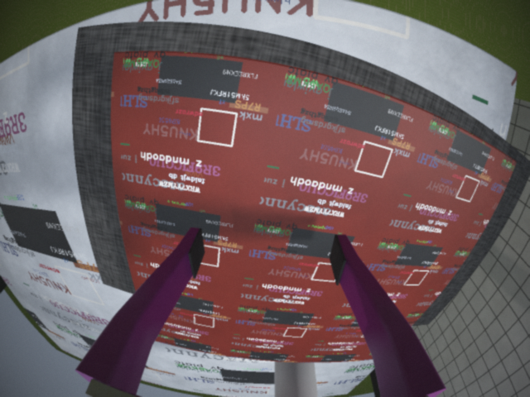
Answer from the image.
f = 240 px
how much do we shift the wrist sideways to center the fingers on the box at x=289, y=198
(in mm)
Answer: Right: 10 mm.
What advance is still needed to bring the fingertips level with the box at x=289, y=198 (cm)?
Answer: 1.4 cm.
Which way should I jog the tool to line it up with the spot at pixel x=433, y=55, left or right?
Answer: Right.
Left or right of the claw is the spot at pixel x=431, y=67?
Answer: Right.
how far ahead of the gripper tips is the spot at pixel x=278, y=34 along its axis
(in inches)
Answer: 3.4 in.
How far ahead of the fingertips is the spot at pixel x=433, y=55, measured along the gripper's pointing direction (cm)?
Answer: 9.0 cm.
